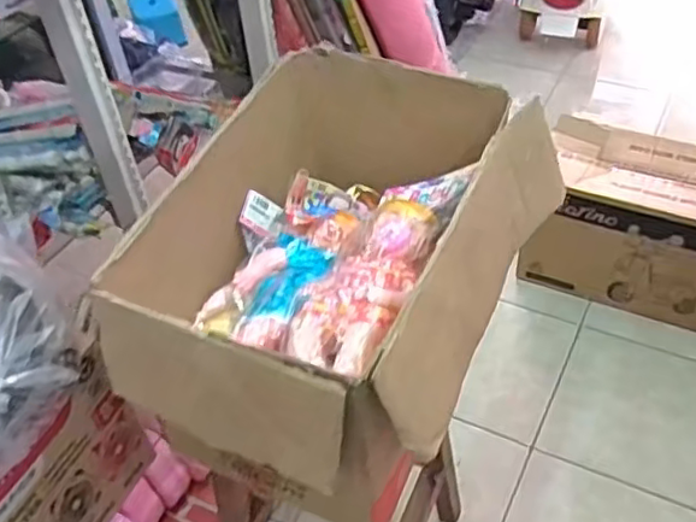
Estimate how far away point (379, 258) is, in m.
0.794
